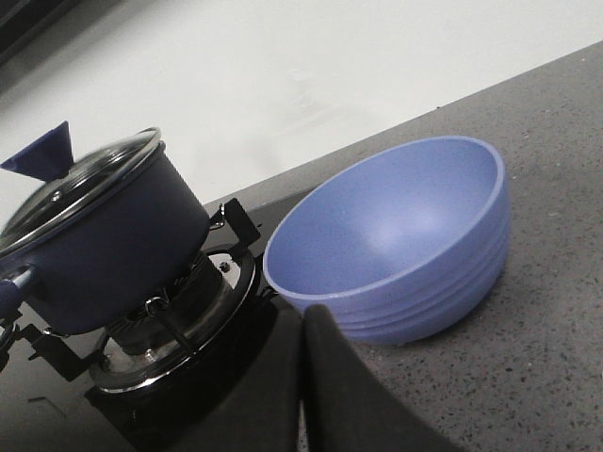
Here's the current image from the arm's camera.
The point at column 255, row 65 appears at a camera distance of 568 mm.
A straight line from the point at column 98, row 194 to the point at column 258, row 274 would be 160 mm long.
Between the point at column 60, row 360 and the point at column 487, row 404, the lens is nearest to the point at column 487, row 404.
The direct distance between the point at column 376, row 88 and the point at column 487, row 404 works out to 418 mm.
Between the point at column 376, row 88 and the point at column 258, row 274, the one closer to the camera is the point at column 258, row 274.
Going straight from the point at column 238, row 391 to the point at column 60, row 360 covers 406 mm.
